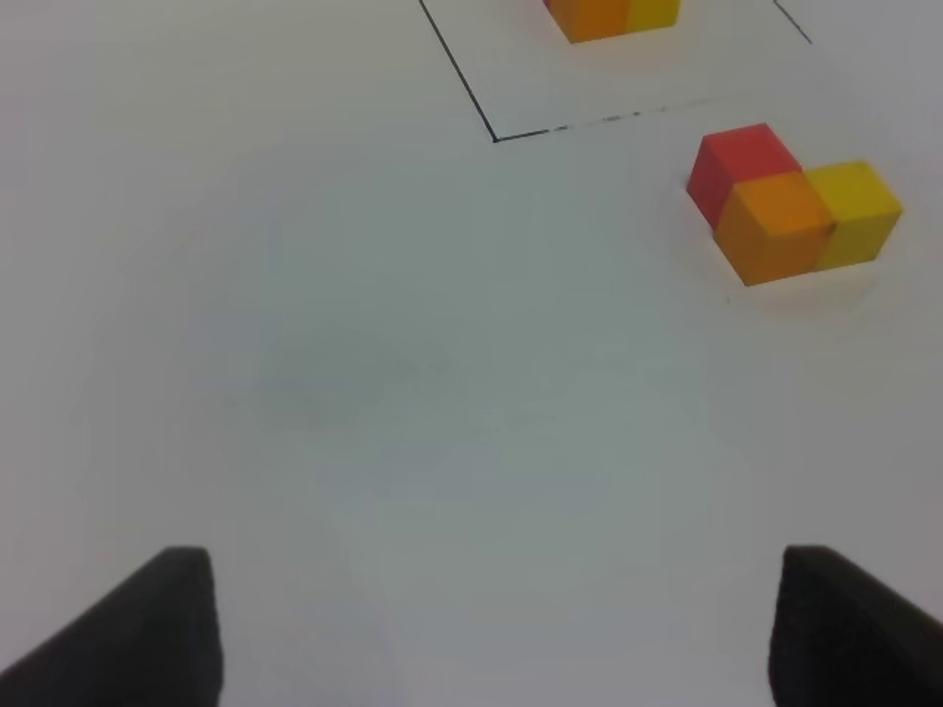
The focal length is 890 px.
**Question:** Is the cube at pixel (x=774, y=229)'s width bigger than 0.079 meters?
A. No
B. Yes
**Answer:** A. No

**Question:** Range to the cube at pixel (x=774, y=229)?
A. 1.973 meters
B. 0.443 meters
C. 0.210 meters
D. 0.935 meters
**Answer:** B. 0.443 meters

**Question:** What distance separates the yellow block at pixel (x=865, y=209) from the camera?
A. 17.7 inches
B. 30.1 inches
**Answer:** A. 17.7 inches

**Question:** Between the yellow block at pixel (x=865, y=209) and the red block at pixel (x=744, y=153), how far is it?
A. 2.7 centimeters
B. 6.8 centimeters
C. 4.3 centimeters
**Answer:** B. 6.8 centimeters

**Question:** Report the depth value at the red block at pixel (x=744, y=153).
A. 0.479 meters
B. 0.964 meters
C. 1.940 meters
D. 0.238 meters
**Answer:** A. 0.479 meters

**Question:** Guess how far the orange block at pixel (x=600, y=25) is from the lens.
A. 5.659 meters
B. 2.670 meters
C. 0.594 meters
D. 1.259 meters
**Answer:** C. 0.594 meters

